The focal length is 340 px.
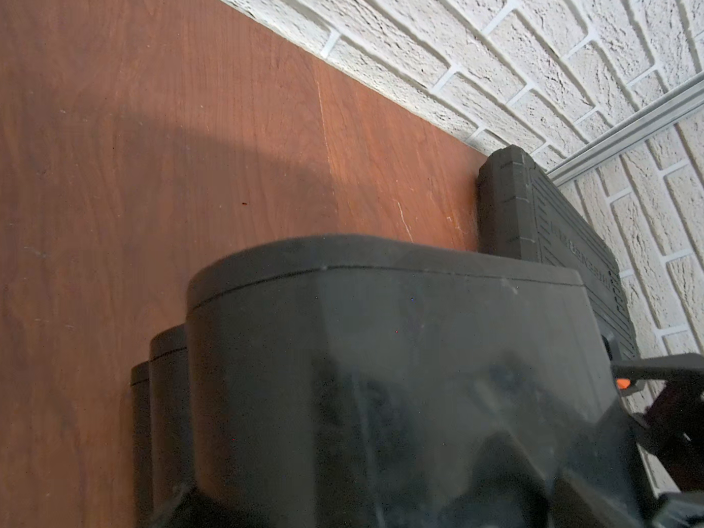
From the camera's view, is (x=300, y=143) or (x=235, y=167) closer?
(x=235, y=167)

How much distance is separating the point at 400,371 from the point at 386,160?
367mm

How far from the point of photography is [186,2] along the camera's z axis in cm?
33.1

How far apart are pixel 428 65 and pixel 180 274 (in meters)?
0.416

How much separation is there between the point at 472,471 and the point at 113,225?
0.240 metres

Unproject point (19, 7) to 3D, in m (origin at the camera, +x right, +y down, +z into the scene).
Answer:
(-0.207, -0.150, 0.249)

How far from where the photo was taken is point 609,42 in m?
0.481

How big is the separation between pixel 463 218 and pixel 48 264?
1.419 feet

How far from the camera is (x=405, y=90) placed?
0.507m

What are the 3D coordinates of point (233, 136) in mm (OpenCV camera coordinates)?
(-98, -99, 306)

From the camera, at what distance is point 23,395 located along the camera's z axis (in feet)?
0.579

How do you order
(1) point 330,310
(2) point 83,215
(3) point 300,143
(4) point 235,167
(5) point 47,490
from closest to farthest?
(1) point 330,310 < (5) point 47,490 < (2) point 83,215 < (4) point 235,167 < (3) point 300,143

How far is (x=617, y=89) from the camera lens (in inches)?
22.08

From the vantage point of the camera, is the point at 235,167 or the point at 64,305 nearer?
the point at 64,305

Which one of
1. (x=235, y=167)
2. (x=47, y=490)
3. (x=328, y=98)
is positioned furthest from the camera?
(x=328, y=98)

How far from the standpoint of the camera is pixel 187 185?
0.266 m

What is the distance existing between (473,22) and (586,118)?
13.21 inches

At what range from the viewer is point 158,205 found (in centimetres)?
24.8

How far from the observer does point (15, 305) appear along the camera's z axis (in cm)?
18.9

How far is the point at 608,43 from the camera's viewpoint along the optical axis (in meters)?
0.484

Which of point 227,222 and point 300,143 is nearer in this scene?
point 227,222

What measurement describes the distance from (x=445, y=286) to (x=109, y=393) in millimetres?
192

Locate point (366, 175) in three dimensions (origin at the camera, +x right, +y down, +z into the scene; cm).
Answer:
(1.8, -9.1, 39.1)
